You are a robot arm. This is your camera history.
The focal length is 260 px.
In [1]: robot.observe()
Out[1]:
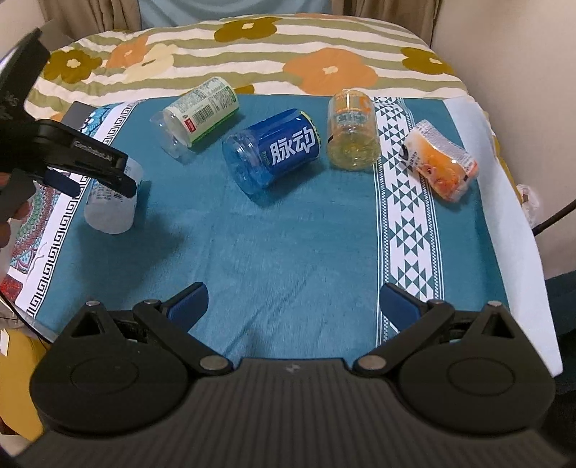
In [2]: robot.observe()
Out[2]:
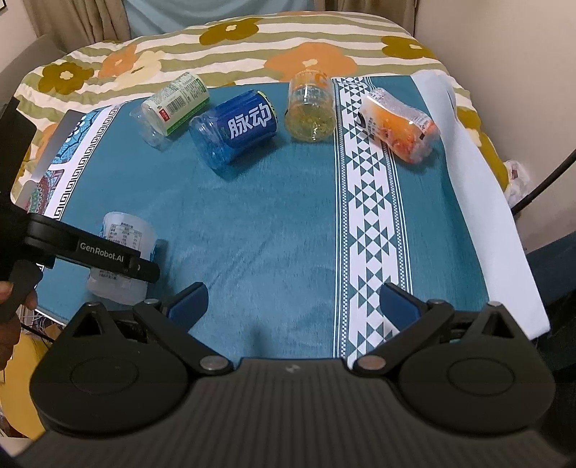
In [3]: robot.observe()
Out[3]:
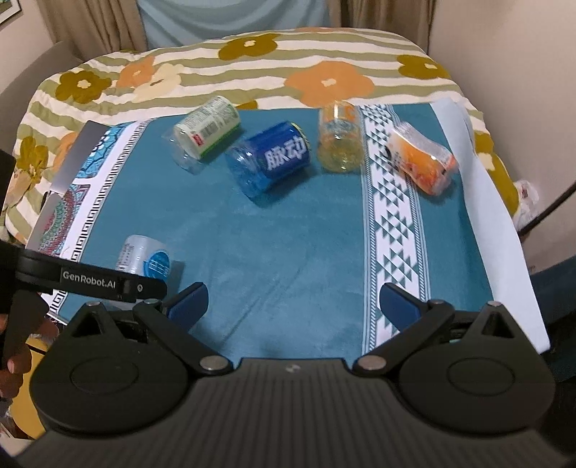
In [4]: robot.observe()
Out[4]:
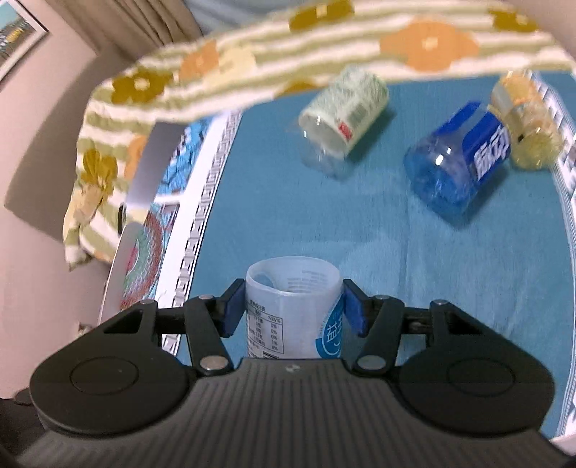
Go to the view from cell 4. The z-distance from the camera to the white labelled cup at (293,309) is 11.1 centimeters.
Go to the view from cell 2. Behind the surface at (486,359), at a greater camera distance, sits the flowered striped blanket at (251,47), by 76.2 centimeters.
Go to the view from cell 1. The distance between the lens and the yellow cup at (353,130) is 25.6 centimeters.
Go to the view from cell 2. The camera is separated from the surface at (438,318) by 7.4 centimeters.
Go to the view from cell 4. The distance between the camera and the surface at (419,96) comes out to 26.7 centimeters.
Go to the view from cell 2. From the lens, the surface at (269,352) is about 20.3 centimeters away.
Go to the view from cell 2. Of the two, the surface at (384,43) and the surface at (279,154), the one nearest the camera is the surface at (279,154).
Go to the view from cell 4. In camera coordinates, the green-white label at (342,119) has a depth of 22.8 centimeters.
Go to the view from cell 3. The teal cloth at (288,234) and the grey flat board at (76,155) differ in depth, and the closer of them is the teal cloth.
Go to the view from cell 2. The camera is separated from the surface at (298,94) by 27.6 centimeters.
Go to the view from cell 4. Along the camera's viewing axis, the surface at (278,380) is 5.1 centimeters out.
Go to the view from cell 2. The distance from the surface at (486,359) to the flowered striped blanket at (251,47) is 102.3 centimeters.
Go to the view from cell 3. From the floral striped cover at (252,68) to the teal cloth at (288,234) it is 81.1 centimeters.
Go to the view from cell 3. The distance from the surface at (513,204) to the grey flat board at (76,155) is 115.4 centimeters.
